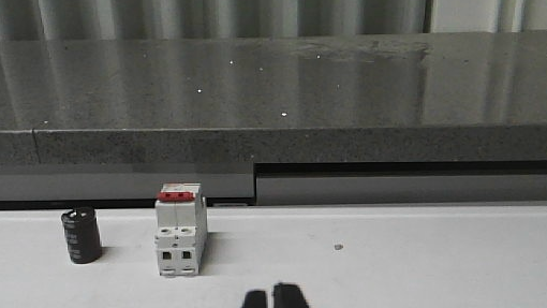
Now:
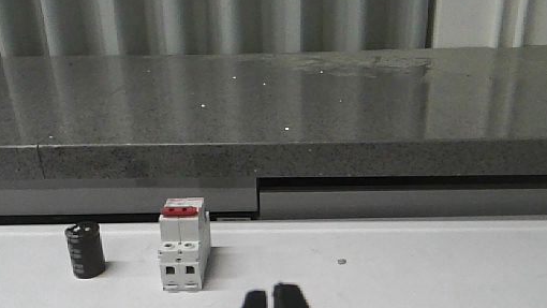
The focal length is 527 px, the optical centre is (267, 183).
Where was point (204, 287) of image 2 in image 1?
[200, 272]
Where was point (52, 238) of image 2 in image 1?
[48, 224]
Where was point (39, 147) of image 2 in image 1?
[34, 132]
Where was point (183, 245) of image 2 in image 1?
[180, 230]
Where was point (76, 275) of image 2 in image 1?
[73, 260]
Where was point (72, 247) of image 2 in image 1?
[68, 232]
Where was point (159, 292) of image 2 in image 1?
[156, 277]
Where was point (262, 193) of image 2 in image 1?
[259, 179]
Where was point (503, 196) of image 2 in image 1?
[500, 182]
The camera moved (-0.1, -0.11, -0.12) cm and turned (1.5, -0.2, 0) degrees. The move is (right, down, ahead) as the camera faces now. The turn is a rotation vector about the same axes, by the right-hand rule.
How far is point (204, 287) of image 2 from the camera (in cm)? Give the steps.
Same point in image 1: (200, 272)
Lens distortion: small
Without the rotation = (200, 272) rotated by (-1.5, 0.2, 0) degrees = (202, 286)
Shift in x = 202 − 204 = -2 px, too small to triangulate
Estimated depth ≈ 48.3 cm
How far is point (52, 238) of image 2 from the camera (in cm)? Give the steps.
Same point in image 1: (48, 224)
Lens distortion: small
Without the rotation = (48, 224) rotated by (-1.5, 0.2, 0) degrees = (50, 238)
Shift in x = 50 − 52 = -2 px, too small to triangulate
Estimated depth ≈ 57.6 cm
